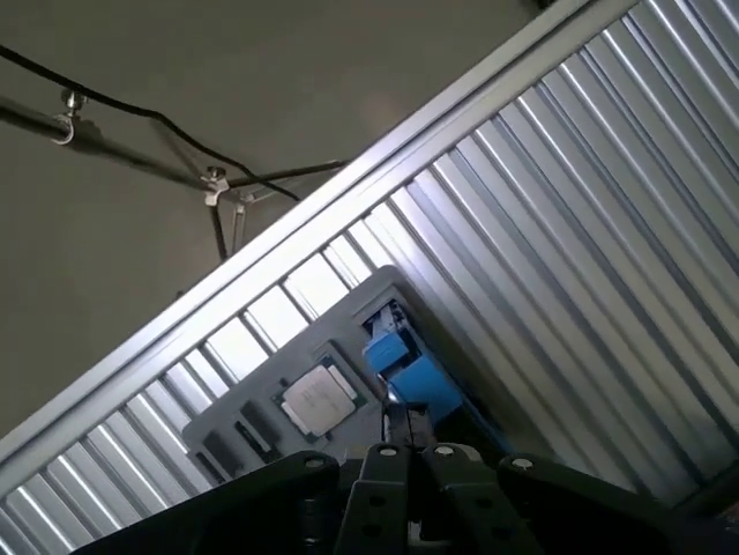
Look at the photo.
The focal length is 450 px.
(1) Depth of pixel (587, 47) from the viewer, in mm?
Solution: 334 millimetres
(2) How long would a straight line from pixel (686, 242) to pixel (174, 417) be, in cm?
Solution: 41.4 centimetres
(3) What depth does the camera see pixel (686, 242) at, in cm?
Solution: 34.0 centimetres
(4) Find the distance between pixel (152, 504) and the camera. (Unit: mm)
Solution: 350 millimetres
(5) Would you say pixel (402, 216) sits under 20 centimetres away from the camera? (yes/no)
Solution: no
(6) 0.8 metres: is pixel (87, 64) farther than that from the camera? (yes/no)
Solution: yes
